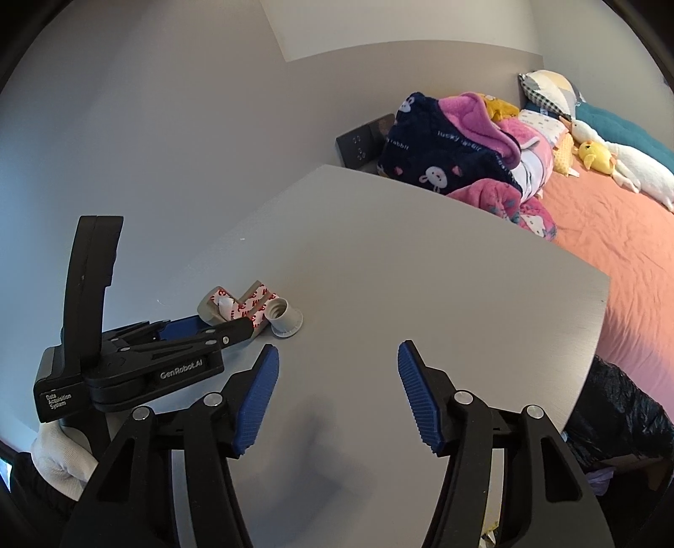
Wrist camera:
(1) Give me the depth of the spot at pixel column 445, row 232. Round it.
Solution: I'd say 10 in.
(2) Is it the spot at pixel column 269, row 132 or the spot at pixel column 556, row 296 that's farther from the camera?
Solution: Probably the spot at pixel column 269, row 132.
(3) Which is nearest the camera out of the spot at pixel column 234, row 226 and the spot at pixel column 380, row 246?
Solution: Should be the spot at pixel column 380, row 246.
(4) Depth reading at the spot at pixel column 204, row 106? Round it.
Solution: Maybe 11 in.
